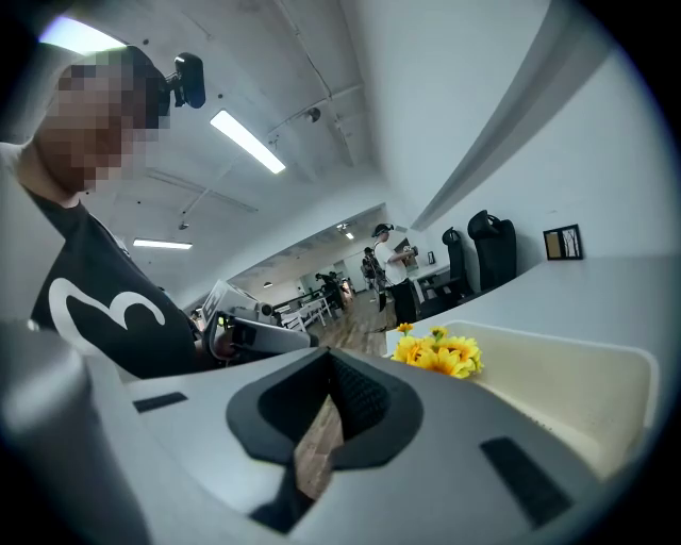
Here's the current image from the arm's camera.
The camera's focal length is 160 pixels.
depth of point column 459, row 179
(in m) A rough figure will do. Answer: 1.0 metres
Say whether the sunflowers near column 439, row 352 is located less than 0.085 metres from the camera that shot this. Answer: no
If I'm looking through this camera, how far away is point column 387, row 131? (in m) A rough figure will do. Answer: 1.5 metres
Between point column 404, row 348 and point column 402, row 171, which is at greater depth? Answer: point column 402, row 171
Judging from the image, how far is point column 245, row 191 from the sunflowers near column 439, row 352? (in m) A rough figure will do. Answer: 3.7 metres
